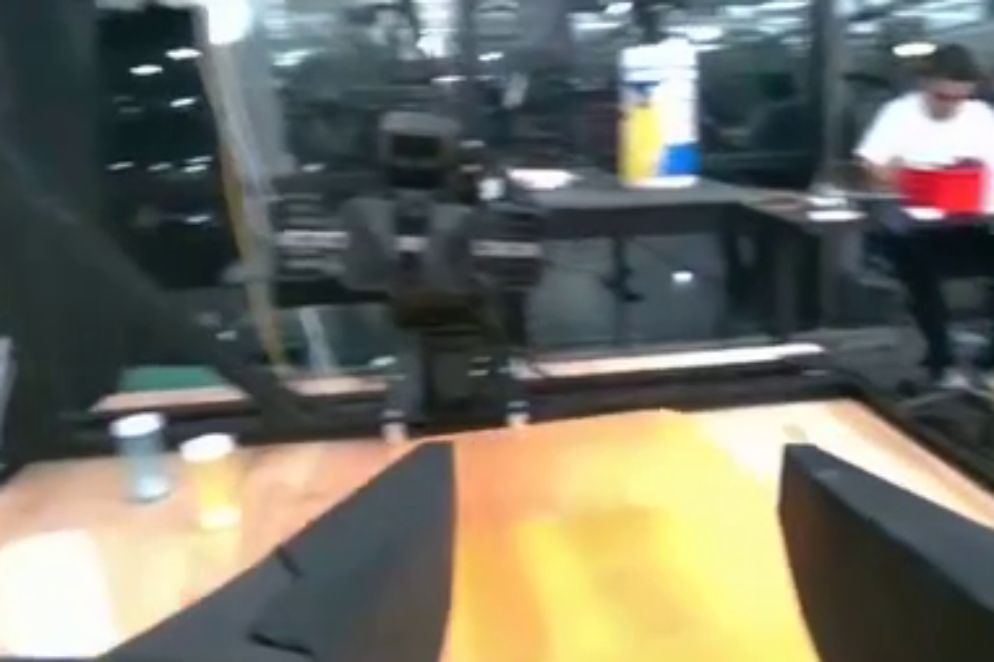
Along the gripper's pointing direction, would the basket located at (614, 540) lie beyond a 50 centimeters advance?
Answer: No
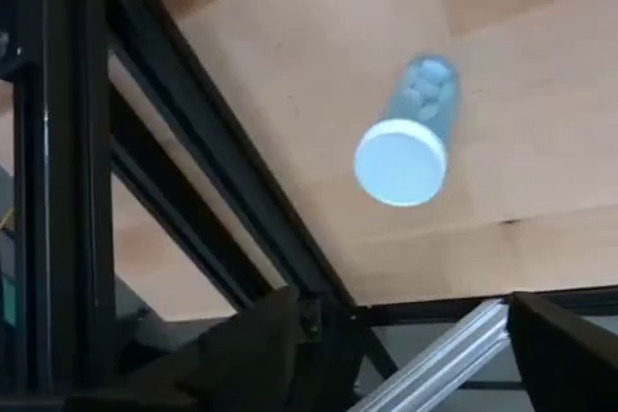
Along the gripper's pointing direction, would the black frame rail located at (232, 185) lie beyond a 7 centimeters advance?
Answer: Yes
